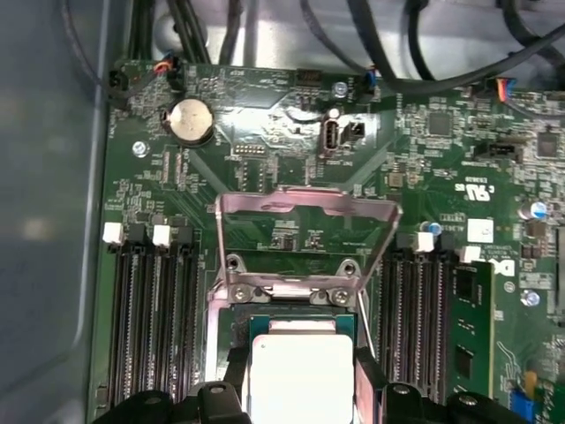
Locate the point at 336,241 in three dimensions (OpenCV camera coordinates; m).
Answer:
(0.027, 0.013, 0.170)

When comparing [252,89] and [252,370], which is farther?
[252,89]

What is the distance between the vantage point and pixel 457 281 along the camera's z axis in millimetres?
161

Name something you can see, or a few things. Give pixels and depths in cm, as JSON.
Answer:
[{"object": "raised metal load plate", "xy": [305, 216], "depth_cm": 16.9}, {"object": "cpu", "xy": [300, 376], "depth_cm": 14.3}]

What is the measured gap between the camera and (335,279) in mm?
166

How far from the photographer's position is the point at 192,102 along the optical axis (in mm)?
163

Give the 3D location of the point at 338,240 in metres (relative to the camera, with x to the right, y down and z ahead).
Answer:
(0.028, 0.012, 0.170)

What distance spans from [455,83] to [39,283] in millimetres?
199

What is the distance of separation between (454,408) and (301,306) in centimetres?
7.0

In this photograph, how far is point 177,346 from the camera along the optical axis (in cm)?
16.1

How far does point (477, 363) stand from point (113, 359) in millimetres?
159

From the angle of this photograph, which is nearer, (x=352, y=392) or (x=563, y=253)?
(x=352, y=392)

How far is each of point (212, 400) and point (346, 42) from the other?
180 millimetres

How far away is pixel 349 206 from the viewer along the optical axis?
170mm

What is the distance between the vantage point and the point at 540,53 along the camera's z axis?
0.585ft

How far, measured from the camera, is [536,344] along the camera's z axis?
17.3 centimetres

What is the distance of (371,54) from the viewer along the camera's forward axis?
13.9cm

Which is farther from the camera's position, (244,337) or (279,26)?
(279,26)
